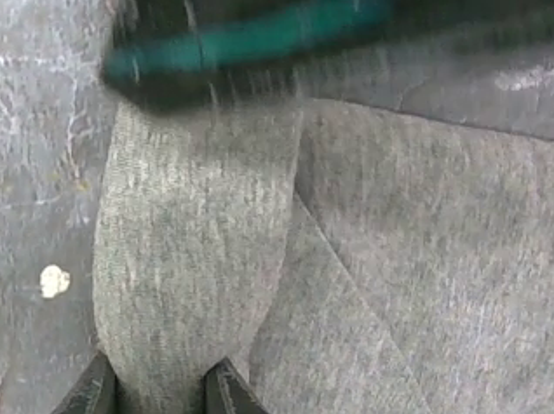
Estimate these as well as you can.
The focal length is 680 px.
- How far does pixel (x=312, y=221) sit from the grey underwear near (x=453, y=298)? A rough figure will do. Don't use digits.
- four centimetres
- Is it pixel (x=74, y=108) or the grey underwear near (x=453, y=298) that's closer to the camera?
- pixel (x=74, y=108)
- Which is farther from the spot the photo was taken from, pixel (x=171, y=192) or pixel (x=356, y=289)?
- pixel (x=356, y=289)
